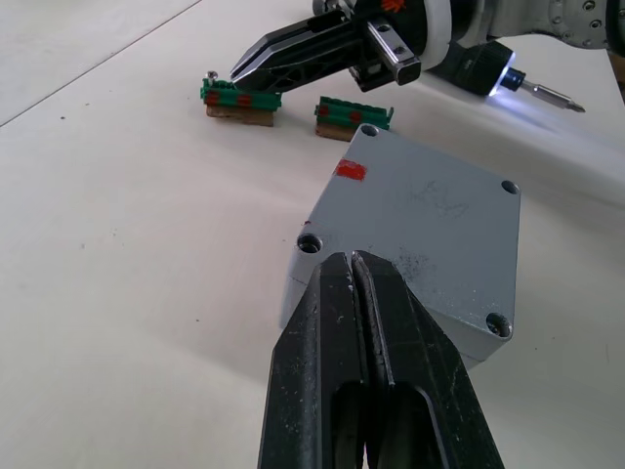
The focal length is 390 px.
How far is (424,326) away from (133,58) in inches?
11.47

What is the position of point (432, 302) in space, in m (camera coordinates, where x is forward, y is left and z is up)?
(0.121, -0.037, -0.022)

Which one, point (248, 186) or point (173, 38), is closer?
point (248, 186)

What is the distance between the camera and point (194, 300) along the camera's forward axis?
0.553 ft

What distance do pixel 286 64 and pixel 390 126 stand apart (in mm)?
81

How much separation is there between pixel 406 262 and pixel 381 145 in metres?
0.059

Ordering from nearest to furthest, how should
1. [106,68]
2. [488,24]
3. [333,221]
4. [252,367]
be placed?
[333,221], [252,367], [488,24], [106,68]

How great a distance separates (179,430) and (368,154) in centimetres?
12.8

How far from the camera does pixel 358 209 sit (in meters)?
0.140

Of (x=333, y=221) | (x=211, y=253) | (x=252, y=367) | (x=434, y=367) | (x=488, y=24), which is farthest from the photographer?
(x=488, y=24)

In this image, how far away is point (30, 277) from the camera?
16.2 centimetres

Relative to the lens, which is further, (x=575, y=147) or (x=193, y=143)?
(x=575, y=147)

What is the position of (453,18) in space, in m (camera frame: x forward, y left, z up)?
(0.207, -0.076, 0.117)

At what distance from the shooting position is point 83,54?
269 mm

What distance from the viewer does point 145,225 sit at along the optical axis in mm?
189

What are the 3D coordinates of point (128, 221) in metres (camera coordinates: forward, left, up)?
(0.189, 0.091, 0.006)

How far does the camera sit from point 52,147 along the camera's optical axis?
0.211m

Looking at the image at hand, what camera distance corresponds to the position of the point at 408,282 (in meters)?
0.125

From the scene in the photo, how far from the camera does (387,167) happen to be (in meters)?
0.157

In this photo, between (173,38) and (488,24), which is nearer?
(488,24)

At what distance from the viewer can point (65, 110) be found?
9.07 inches

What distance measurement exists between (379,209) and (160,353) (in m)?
0.103
